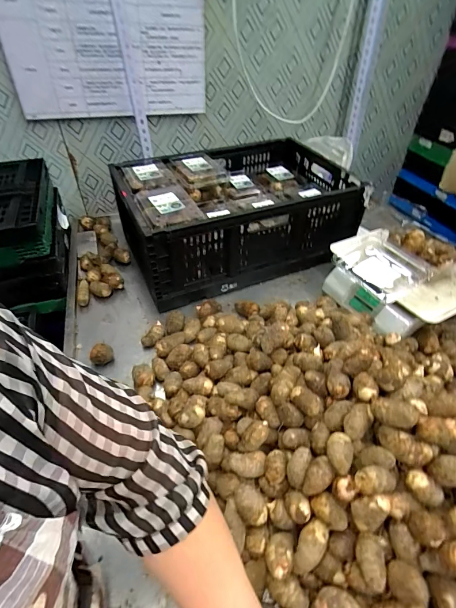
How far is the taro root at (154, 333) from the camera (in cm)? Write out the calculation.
Opposite edges: (162, 325), (142, 347)
Physical size ≈ 6.7 cm
Size in the image = sqrt((162 - 142)^2 + (347 - 325)^2) = 30 px
Focal length ≈ 330 px
Depth = focal length * physical size / size in the image = 330 * 6.7 / 30 = 73.7 cm
